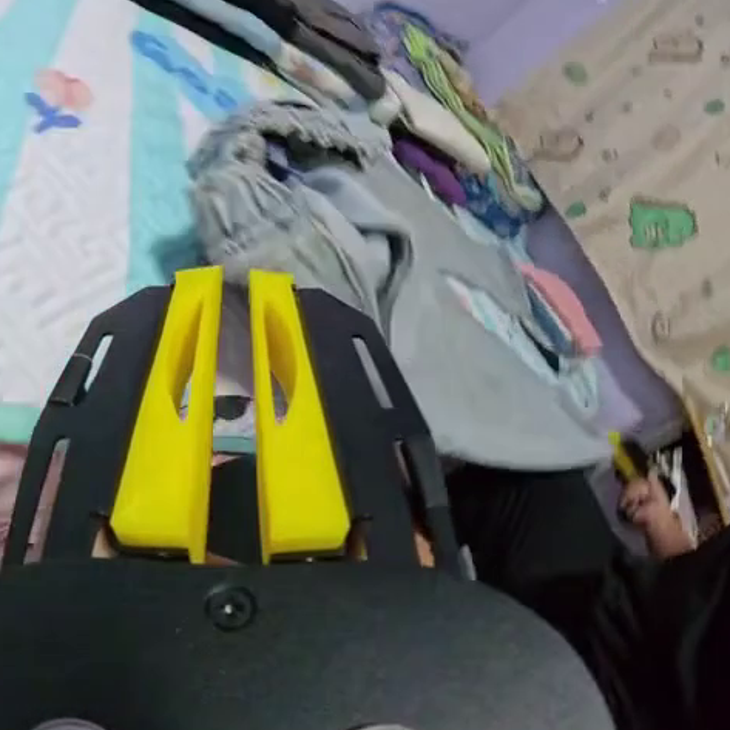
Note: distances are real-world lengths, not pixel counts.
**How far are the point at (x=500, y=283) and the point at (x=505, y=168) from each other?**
55 cm

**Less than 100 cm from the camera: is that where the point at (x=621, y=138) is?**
No

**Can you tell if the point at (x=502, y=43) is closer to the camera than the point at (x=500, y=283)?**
No

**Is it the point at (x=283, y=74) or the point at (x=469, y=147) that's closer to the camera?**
The point at (x=283, y=74)

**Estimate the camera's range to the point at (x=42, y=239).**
21 cm

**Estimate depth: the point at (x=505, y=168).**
158 cm

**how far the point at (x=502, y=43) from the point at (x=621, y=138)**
96 cm

